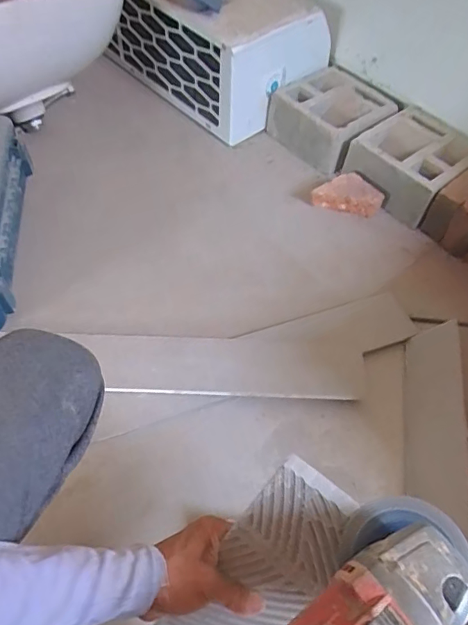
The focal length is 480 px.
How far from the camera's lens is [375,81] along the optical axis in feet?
3.762

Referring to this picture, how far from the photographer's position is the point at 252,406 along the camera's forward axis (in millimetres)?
724

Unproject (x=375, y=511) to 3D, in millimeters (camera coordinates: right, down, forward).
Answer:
(111, 156, 375)

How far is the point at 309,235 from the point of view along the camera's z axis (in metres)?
0.942

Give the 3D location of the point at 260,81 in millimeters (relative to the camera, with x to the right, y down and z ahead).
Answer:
(57, -493, 1053)

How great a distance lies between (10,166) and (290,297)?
0.543 meters

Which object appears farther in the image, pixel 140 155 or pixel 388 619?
pixel 140 155

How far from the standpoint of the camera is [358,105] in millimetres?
1044

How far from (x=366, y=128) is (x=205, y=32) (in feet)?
1.306

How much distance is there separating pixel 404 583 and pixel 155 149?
98.7cm

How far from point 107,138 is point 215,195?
0.895ft

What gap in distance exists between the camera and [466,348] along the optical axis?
0.836 meters

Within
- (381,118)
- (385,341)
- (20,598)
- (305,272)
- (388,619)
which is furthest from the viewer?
(381,118)

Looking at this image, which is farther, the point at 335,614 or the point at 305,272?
the point at 305,272

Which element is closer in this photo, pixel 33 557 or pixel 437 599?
pixel 437 599

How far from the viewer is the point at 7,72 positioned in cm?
83.4

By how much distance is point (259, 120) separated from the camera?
112.4 centimetres

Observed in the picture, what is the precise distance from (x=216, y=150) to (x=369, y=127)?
32.0cm

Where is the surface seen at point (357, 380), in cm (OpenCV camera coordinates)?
(19.5, 10.8, 75.9)

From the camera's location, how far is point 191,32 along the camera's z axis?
1028 mm

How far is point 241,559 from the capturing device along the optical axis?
0.411 metres

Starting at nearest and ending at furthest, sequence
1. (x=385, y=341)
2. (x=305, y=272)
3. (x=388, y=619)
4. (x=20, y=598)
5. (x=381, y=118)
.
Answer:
(x=388, y=619) → (x=20, y=598) → (x=385, y=341) → (x=305, y=272) → (x=381, y=118)

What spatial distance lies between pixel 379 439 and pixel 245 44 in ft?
2.565
